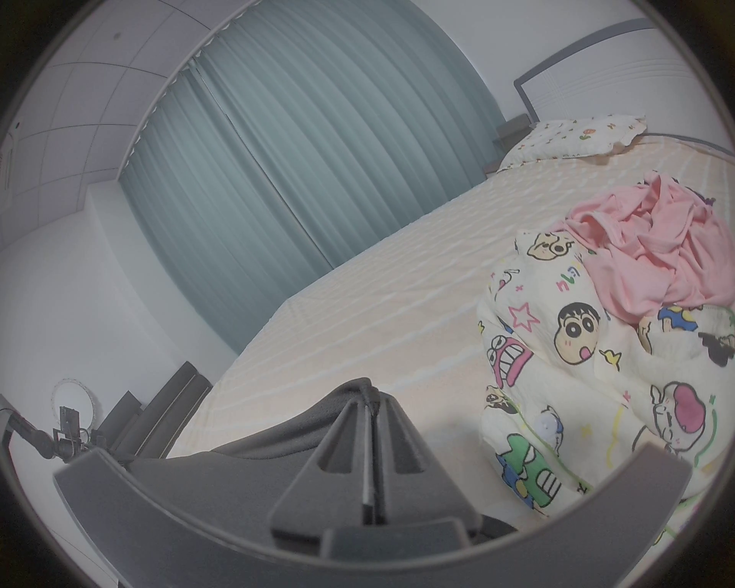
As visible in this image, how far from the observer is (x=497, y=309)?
0.158 m

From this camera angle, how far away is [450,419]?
15.5 centimetres

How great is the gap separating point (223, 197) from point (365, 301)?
1635mm

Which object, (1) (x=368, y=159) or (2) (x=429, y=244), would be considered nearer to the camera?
(2) (x=429, y=244)

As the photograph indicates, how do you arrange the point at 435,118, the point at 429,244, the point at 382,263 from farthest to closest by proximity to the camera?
the point at 435,118 → the point at 382,263 → the point at 429,244

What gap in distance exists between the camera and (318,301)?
767mm

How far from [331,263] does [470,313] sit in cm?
134.9

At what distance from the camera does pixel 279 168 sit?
3.966 feet

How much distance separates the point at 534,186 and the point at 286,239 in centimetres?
152.5

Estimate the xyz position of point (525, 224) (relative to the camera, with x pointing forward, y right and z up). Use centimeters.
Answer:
(32.9, 32.8, 14.4)

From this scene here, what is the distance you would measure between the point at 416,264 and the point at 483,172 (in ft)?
4.242

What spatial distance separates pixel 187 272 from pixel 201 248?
1.179 ft

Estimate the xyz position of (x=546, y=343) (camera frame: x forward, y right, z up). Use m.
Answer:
(0.110, 0.129, -0.035)

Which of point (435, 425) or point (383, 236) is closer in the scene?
point (435, 425)

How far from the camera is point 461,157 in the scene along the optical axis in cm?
114.7

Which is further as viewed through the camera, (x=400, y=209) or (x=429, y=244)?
(x=400, y=209)

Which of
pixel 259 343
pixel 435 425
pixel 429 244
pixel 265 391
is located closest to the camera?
pixel 435 425

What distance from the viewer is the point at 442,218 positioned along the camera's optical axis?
2.446ft

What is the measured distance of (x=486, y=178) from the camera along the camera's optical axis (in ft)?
3.970

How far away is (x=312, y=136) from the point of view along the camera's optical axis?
111.2 centimetres

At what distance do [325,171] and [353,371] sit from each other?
1.367 m

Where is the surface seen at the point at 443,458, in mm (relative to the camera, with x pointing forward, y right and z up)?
(129, 63, -136)

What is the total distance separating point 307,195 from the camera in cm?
129.7
